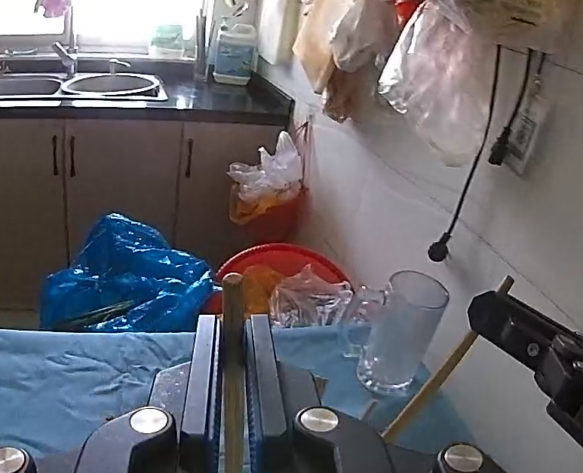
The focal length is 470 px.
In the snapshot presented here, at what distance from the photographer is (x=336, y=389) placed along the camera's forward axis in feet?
1.933

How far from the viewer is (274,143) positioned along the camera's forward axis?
1499 millimetres

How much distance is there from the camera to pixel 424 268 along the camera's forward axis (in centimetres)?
86.6

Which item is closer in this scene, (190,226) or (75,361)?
(75,361)

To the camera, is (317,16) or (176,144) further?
(176,144)

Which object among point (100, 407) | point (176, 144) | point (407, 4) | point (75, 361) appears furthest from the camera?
point (176, 144)

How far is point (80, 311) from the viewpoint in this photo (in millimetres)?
799

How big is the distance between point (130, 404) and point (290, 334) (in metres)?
0.260

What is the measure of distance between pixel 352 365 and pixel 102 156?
1.047 m

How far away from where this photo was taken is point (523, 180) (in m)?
0.631

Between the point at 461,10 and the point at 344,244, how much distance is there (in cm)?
72.2

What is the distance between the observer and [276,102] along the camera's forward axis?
155.5cm

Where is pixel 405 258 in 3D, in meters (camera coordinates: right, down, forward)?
(0.231, 0.046, 0.921)

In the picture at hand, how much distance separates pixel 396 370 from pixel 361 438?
54.3 cm

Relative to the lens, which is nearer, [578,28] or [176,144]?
[578,28]

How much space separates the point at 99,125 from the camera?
1274 mm

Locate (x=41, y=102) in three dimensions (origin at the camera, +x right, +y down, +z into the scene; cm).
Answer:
(-74.2, -40.1, 120.4)

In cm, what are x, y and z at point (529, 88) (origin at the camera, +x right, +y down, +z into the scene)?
(35.6, -20.9, 59.6)

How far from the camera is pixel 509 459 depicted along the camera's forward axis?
0.625 m

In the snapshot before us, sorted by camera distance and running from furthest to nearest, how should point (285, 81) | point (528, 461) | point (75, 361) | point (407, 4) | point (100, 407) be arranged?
point (285, 81)
point (407, 4)
point (528, 461)
point (75, 361)
point (100, 407)

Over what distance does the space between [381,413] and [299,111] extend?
1.051 m

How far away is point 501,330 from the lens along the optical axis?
178 millimetres

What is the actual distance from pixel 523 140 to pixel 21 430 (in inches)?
29.54
